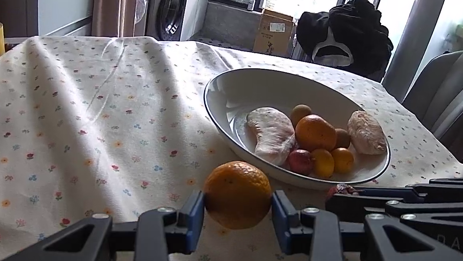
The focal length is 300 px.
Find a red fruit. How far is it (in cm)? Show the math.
Location: (299, 160)
Endpoints: (287, 158), (313, 164)
Apparent span = sqrt((313 - 287)^2 + (164 - 158)^2) = 27 px
Real span ≈ 2.5 cm
Distance = focal length * real span / apparent span = 300 * 2.5 / 27 = 27.8 cm
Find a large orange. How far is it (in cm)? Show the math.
Location: (313, 131)
Endpoints: (315, 114), (315, 149)
Apparent span = 149 - 114 = 35 px
Real span ≈ 3.5 cm
Distance = focal length * real span / apparent span = 300 * 3.5 / 35 = 30.0 cm
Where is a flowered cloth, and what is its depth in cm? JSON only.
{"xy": [67, 129], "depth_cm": 23.8}
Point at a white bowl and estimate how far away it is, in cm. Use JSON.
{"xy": [239, 91], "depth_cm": 34.7}
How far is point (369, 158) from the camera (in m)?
0.294
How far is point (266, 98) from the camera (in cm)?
36.8
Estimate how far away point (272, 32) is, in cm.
244.6
